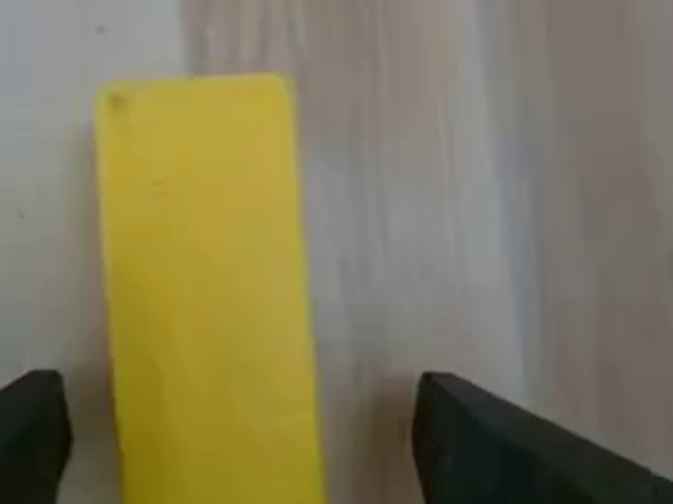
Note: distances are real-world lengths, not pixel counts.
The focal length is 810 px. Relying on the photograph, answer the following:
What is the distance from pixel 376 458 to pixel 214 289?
0.035m

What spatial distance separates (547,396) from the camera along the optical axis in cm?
11.8

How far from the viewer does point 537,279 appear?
120mm

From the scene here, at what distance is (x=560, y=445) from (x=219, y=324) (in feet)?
0.124

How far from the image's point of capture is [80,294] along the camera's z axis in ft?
0.334

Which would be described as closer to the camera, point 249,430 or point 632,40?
point 249,430

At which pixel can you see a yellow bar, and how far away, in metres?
(204, 321), 0.092 metres

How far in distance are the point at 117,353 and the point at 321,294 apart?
32mm

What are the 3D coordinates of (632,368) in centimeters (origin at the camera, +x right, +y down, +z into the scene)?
(4.0, 1.6, 12.2)

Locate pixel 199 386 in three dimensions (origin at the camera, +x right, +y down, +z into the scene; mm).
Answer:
(-16, 15, 91)

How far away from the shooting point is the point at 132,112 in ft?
0.303

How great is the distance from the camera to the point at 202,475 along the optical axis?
9.0 cm

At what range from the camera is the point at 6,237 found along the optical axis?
10.0cm

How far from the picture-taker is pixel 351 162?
11.4 cm

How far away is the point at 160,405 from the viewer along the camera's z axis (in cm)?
9.0

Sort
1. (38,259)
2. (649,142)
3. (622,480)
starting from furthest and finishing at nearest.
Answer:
(649,142), (38,259), (622,480)
